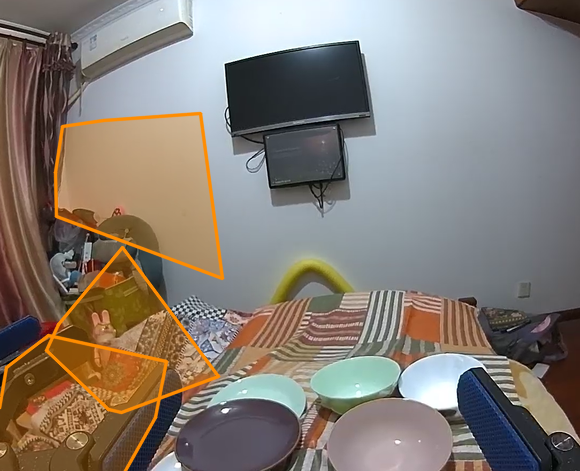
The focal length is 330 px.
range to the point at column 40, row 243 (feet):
5.1
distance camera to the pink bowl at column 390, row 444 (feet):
1.2
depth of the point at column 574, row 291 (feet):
4.9
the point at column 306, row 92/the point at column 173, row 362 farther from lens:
point at column 306, row 92
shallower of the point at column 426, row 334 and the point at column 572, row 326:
point at column 426, row 334
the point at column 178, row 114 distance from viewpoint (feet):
5.9
